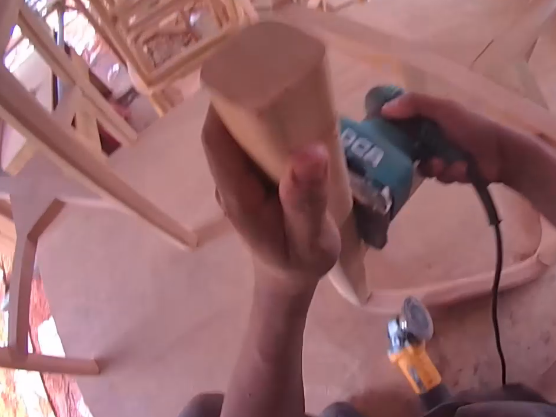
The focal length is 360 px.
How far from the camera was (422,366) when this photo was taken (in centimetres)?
61.5

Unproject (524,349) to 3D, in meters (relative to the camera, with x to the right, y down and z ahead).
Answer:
(0.516, 0.320, 0.609)

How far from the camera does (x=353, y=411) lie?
641mm

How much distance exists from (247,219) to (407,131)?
19.5 centimetres

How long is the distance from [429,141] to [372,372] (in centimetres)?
56.8

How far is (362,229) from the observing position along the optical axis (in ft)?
1.056

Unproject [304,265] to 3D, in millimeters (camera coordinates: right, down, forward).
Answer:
(14, 31, 199)

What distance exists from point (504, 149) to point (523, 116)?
0.169 metres

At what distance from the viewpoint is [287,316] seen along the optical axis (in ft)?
0.801

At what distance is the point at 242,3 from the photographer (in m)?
1.538

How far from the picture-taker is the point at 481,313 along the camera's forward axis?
2.222 ft

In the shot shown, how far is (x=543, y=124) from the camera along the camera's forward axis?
0.371 metres

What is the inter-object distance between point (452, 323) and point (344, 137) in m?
0.583

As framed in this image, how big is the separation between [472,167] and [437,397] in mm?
557

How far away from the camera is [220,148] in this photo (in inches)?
6.78

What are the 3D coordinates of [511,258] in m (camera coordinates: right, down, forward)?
(0.526, 0.118, 0.696)

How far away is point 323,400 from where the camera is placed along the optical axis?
69.8 cm
